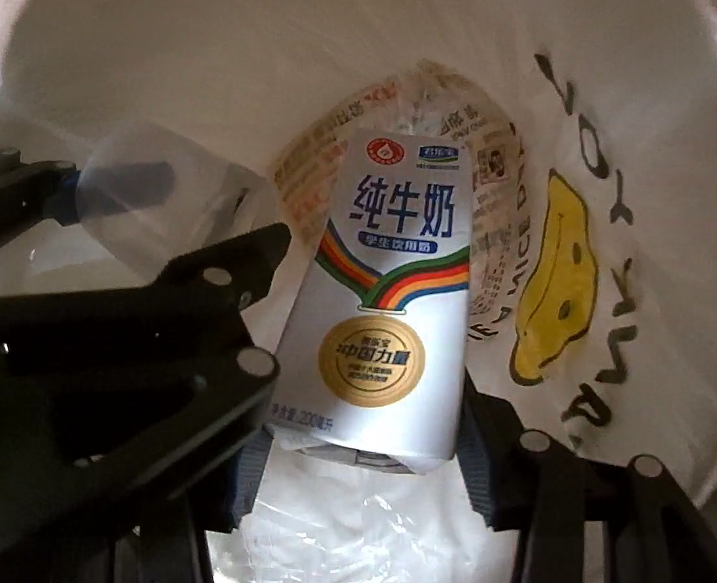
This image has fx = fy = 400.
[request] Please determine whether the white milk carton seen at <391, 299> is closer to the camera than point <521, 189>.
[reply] Yes.
